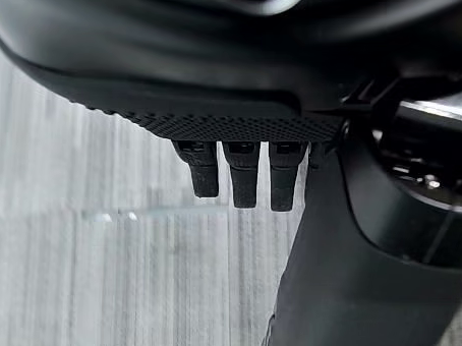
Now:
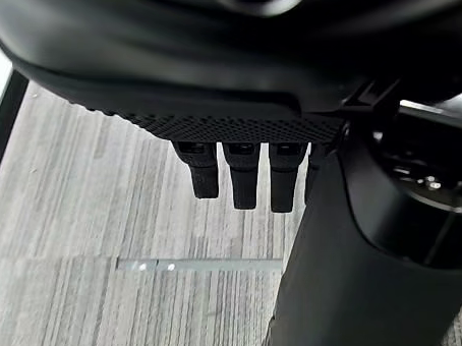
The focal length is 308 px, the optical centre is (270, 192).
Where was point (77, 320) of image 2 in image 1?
[55, 264]
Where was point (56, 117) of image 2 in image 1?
[0, 81]
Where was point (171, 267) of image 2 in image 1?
[132, 215]
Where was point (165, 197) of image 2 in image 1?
[119, 154]
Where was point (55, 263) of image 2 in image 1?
[25, 218]
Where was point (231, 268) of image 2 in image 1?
[185, 213]
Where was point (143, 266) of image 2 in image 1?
[107, 216]
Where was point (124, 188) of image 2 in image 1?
[79, 148]
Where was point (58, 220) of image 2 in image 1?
[21, 180]
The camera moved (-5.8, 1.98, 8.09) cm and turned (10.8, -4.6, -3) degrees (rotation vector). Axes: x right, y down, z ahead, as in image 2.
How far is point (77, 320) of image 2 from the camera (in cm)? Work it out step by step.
Same point in image 1: (55, 264)
Lens distortion: small
Without the rotation = (55, 264) rotated by (-10.8, 4.6, 3) degrees = (74, 312)
Disparity in y = 312 − 320 = -8 px, too small to triangulate
Depth by eye ≈ 50.8 cm
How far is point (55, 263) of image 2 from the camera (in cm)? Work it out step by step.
Same point in image 1: (25, 218)
Lens distortion: small
Without the rotation = (25, 218) rotated by (-10.8, 4.6, 3) degrees = (54, 263)
Disparity in x = 54 − 55 = -1 px, too small to triangulate
Depth by eye ≈ 55.0 cm
